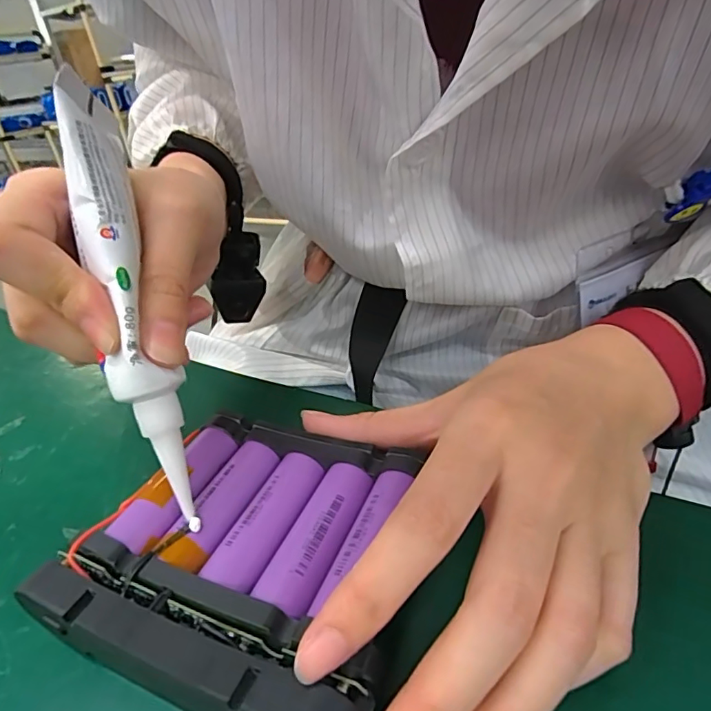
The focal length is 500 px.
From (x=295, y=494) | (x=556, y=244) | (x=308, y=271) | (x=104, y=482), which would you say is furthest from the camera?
(x=308, y=271)

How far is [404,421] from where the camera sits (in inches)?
8.07

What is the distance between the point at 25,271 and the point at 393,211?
0.16m

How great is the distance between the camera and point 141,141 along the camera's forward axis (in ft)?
1.09

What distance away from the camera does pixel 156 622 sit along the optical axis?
0.15m

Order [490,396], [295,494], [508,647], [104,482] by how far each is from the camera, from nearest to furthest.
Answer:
[508,647] → [490,396] → [295,494] → [104,482]

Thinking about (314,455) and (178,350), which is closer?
(178,350)

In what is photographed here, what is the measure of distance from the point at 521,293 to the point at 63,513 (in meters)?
0.25

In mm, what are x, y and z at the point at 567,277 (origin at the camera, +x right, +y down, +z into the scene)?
(116, -43, 277)

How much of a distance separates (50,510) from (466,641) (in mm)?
200

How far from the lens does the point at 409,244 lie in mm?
252

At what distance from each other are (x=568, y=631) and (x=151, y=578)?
12.6 centimetres

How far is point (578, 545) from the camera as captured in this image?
0.14 m

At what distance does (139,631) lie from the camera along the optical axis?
0.484ft

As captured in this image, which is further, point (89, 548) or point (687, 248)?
point (687, 248)

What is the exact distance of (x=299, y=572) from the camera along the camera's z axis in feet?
0.53

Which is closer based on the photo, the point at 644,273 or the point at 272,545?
the point at 272,545

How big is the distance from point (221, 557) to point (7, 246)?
11.7cm

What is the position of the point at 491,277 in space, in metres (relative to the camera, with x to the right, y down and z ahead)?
(0.073, -0.042, 0.272)

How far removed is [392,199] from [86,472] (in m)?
0.20

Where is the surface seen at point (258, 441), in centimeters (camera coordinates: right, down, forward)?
(-4.1, 3.7, 21.5)

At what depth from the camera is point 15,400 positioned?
1.033ft

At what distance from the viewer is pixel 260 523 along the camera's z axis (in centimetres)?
18.1
